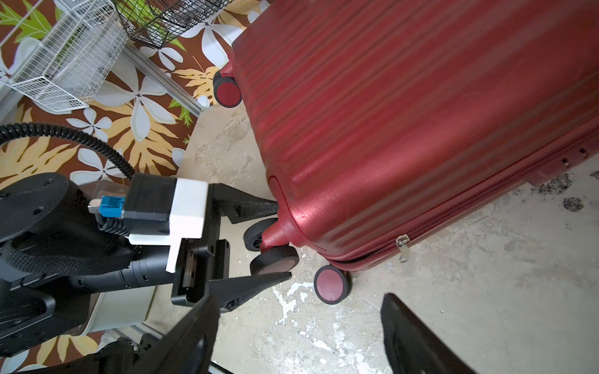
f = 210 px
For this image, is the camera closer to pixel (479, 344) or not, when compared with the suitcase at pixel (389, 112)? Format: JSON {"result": false}
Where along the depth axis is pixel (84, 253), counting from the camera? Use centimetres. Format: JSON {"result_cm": 17.1}
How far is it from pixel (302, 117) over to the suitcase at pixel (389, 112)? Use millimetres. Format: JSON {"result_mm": 81}
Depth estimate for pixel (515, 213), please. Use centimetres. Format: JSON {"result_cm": 30.4}
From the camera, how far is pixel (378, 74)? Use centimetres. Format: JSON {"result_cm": 18.5}
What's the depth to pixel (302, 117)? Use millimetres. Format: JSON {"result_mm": 212}
